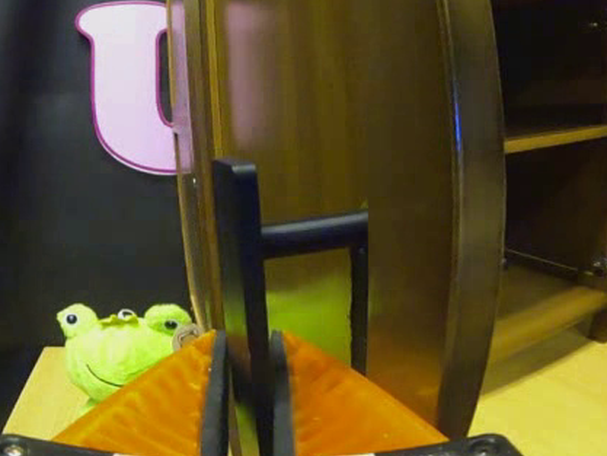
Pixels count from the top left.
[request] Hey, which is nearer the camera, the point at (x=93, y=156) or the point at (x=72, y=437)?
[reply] the point at (x=72, y=437)
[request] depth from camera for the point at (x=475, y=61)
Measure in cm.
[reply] 10.5 centimetres
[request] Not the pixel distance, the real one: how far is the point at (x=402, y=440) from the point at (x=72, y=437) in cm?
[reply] 6.8 centimetres
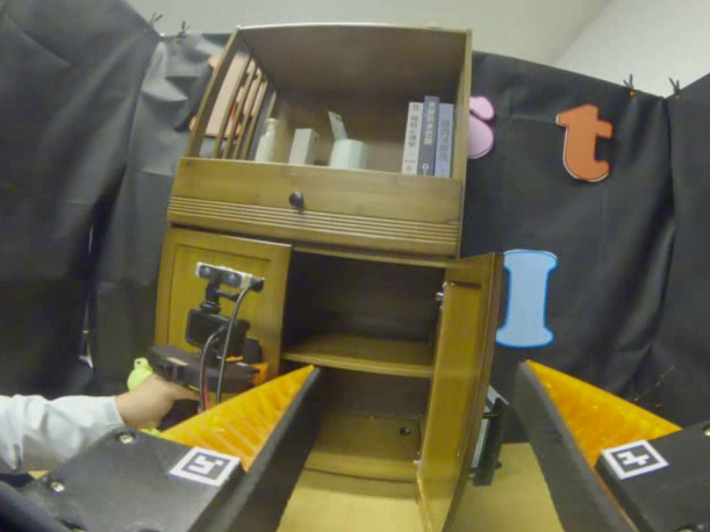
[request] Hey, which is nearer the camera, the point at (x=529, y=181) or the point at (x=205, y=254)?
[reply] the point at (x=205, y=254)
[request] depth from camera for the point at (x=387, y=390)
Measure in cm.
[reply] 104.6 centimetres
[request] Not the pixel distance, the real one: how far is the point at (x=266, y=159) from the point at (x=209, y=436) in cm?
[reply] 93.7 centimetres
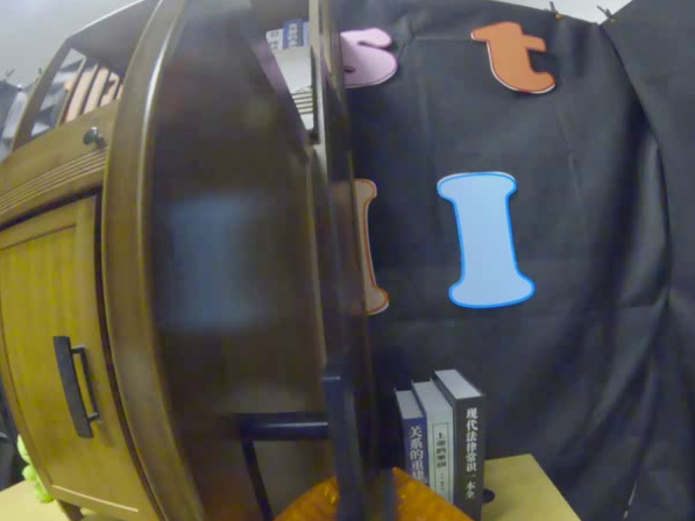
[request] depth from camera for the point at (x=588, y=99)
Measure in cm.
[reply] 72.1 centimetres
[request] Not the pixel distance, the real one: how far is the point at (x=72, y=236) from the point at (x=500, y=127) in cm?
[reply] 82.5 centimetres
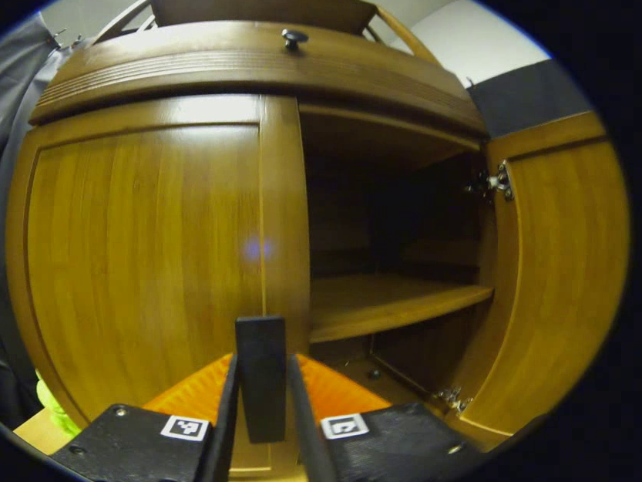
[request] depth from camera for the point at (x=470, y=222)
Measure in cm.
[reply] 30.3 centimetres
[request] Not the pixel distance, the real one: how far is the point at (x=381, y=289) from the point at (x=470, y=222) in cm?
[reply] 17.0 centimetres
